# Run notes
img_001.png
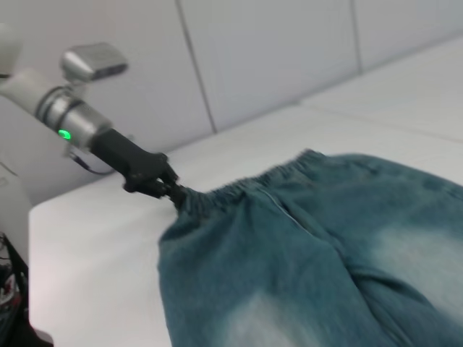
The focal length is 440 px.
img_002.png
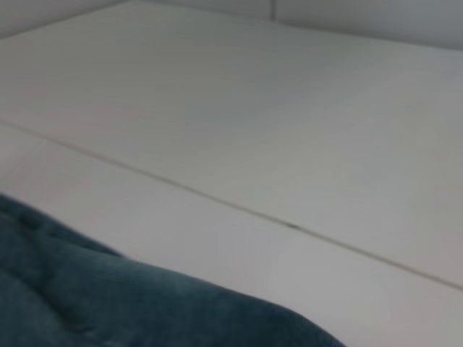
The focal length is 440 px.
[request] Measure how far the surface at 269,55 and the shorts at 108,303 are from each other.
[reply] 56.9 cm
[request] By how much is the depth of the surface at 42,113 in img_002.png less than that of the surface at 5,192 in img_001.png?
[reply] 82.6 cm
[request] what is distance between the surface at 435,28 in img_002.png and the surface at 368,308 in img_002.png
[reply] 65.1 cm
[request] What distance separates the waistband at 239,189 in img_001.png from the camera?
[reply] 60.3 cm
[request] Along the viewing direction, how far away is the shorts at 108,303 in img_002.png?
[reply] 28.9 cm
